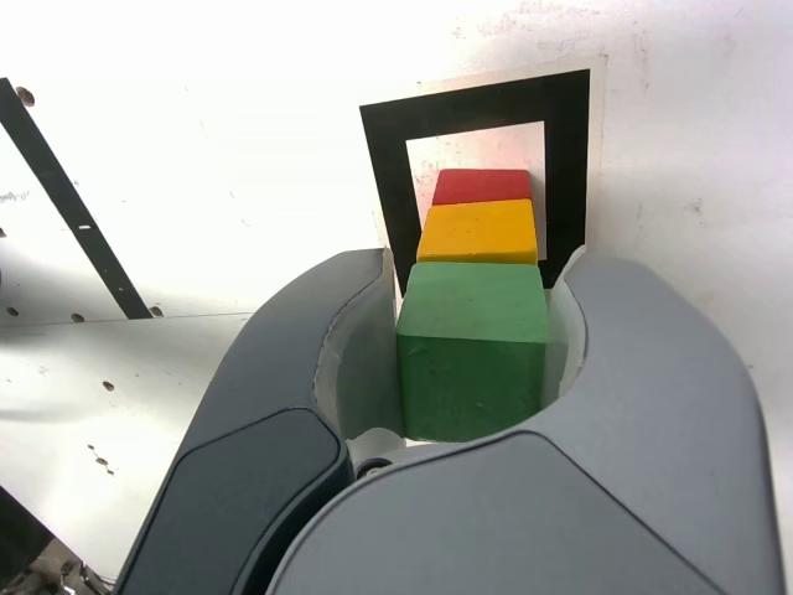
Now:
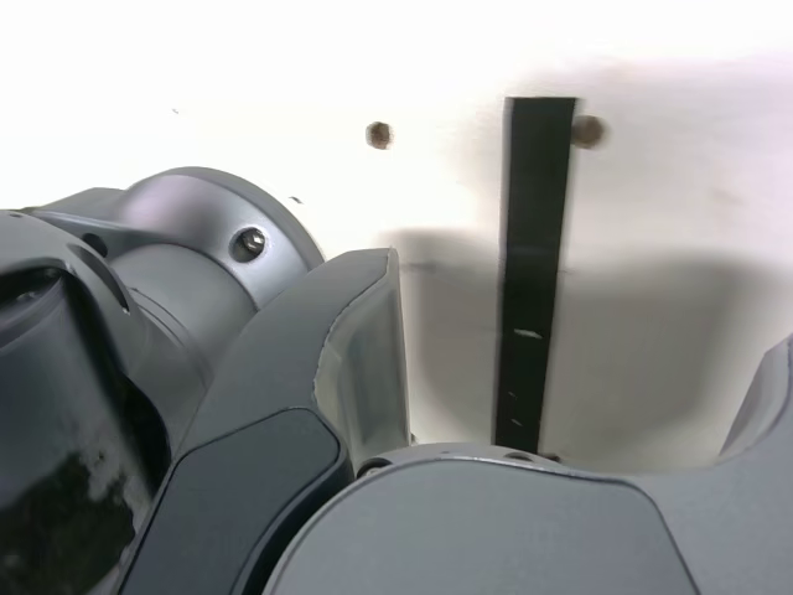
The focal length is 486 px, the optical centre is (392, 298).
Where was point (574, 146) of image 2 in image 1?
[24, 106]
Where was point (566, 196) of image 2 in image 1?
[41, 136]
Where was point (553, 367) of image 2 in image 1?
[111, 245]
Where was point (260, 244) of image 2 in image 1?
out of view
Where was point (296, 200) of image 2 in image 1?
out of view
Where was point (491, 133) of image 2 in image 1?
out of view
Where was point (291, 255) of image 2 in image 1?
out of view
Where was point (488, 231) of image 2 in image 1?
[22, 166]
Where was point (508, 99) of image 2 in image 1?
out of view
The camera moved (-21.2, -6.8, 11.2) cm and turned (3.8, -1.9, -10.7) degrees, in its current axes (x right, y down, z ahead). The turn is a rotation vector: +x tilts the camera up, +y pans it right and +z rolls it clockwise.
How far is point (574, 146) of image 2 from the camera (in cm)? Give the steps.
Same point in image 1: (24, 106)
Lens distortion: small
Corrected for the turn = (24, 106) rotated by (-3.8, 1.9, 10.7) degrees = (95, 86)
Disparity in x = 95 − 574 = -479 px
Pixels from centre = 95 − 392 = -297 px
Depth = (focal length × move right − pixels from centre × move ahead) ÷ disparity = (486 × (-21.2) − (-297) × 11.2) ÷ (-479) = (-10303.2 − (-3326.4)) ÷ (-479) = -6976.8 ÷ (-479) = 14.6 cm
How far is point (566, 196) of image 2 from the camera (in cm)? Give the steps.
Same point in image 1: (41, 136)
Lens distortion: small
Corrected for the turn = (41, 136) rotated by (-3.8, 1.9, 10.7) degrees = (104, 116)
Disparity in x = 104 − 566 = -462 px
Pixels from centre = 104 − 392 = -288 px
Depth = (focal length × move right − pixels from centre × move ahead) ÷ disparity = (486 × (-21.2) − (-288) × 11.2) ÷ (-462) = (-10303.2 − (-3225.6)) ÷ (-462) = -7077.6 ÷ (-462) = 15.3 cm
